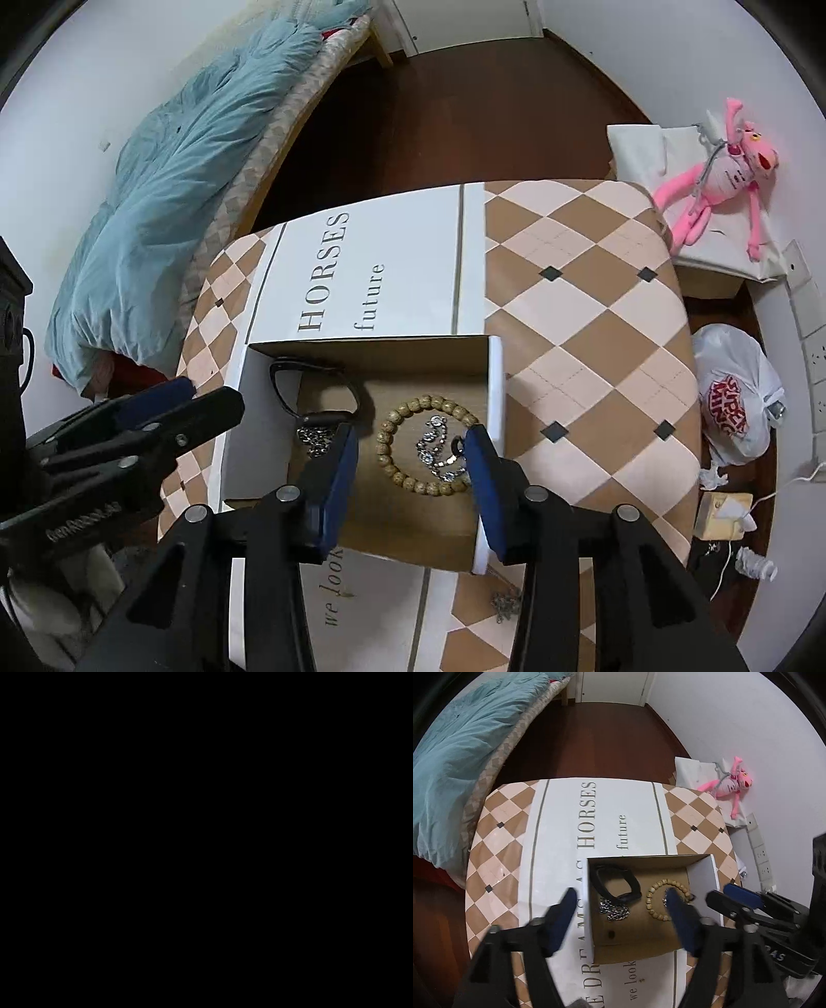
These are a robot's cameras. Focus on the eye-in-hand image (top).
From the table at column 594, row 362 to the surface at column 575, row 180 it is 0.181 metres.
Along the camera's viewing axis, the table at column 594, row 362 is 0.196 metres out.
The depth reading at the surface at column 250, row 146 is 0.516 metres.
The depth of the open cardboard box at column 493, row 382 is 0.146 metres.
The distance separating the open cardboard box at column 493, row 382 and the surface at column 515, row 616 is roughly 0.172 metres.
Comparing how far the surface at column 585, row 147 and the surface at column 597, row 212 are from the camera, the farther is the surface at column 585, row 147.
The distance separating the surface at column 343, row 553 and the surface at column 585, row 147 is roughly 1.192 metres.
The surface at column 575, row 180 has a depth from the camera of 0.245 metres.
